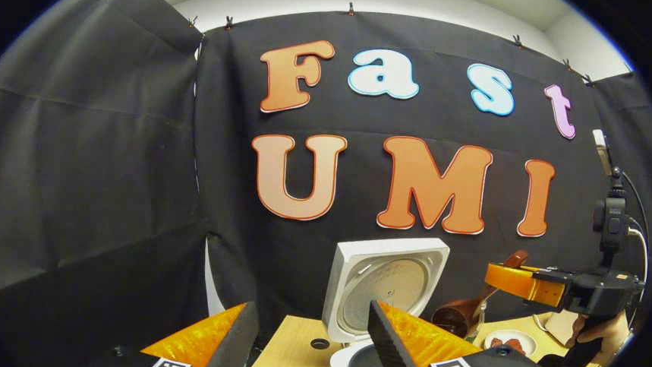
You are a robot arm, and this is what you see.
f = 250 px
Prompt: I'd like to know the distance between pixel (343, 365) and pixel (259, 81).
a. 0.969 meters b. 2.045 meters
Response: a

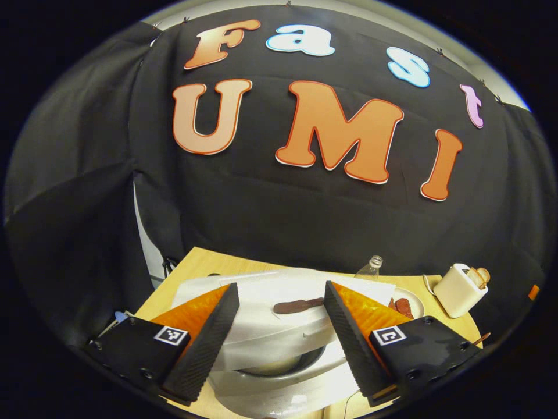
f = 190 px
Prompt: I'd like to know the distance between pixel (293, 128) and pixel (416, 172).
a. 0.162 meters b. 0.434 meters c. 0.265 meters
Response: b

